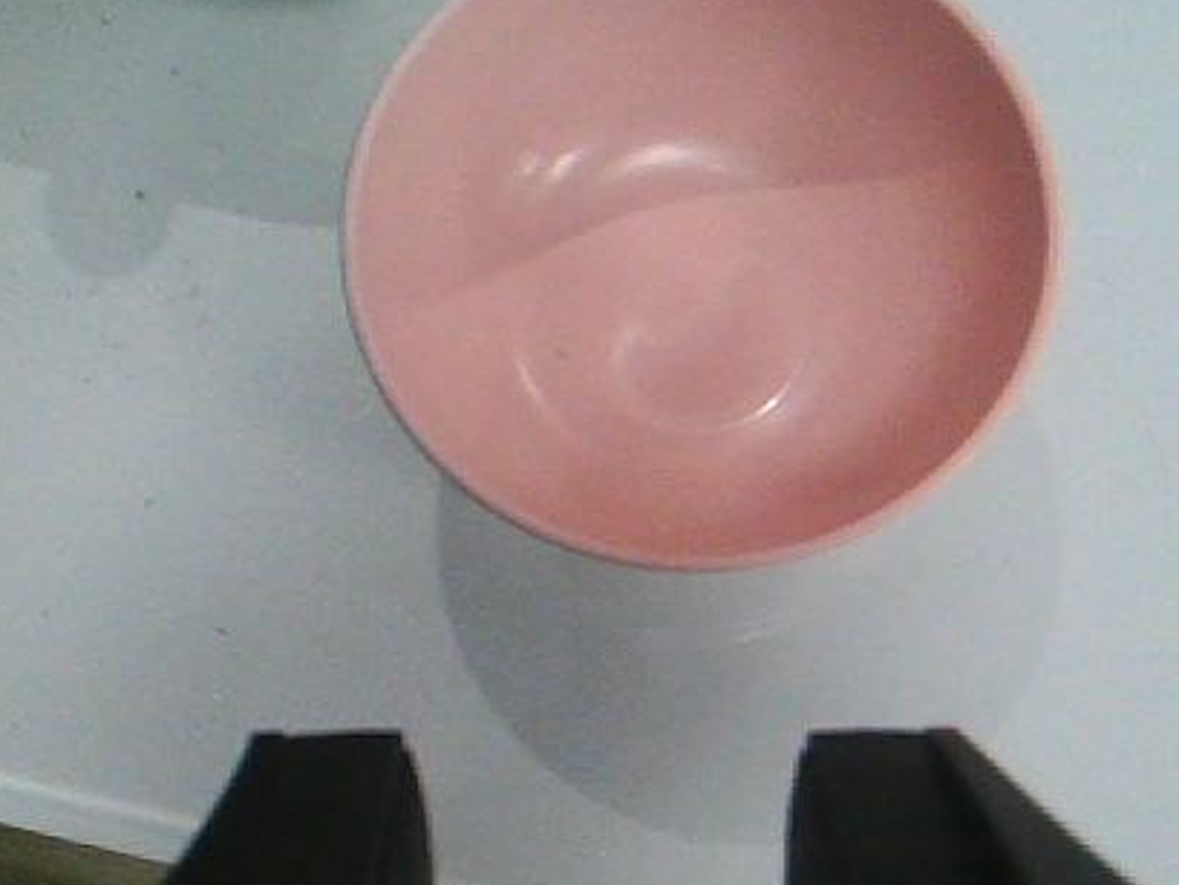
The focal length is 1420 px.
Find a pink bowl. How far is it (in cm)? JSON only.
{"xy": [701, 237], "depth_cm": 31.7}
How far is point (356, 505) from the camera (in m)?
0.318
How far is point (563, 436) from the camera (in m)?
0.303
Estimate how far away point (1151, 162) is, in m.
0.328
